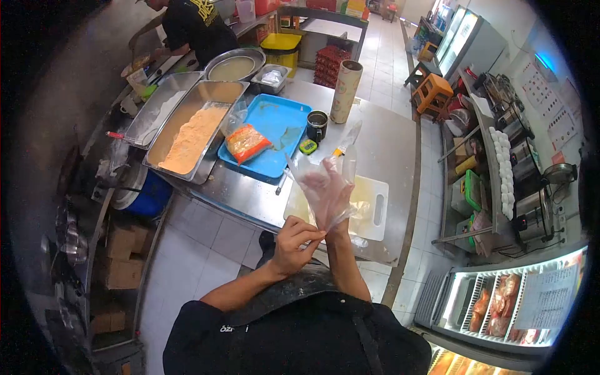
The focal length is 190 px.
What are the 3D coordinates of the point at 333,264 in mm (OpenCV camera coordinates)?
(65, 155, 388)

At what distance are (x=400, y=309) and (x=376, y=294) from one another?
0.290 m

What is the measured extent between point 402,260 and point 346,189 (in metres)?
1.447

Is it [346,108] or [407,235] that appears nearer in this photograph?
[346,108]

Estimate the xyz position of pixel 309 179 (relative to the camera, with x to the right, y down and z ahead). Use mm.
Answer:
(14, -25, 383)

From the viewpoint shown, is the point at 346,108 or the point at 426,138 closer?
the point at 346,108

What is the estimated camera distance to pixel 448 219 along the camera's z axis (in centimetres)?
137.3

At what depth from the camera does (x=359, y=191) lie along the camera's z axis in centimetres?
75.3

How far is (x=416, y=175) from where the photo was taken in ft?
5.488

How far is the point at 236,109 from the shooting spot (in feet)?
2.363

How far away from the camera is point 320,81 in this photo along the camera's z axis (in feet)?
6.051

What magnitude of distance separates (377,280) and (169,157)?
165.3 centimetres

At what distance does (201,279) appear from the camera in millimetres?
1346

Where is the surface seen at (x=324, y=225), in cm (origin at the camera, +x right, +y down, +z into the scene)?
(4.3, 6.5, 37.3)

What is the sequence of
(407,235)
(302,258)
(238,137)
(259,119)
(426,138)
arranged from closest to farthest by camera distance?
1. (302,258)
2. (238,137)
3. (259,119)
4. (407,235)
5. (426,138)

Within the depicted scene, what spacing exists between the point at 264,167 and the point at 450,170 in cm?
180.9

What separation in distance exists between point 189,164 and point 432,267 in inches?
76.21

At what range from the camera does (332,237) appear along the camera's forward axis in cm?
35.8

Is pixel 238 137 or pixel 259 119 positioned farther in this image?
pixel 259 119

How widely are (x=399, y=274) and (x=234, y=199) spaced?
163.8cm

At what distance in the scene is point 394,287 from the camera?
1360 millimetres

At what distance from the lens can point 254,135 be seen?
73.4cm

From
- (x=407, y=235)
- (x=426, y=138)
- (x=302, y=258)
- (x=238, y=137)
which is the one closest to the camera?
(x=302, y=258)
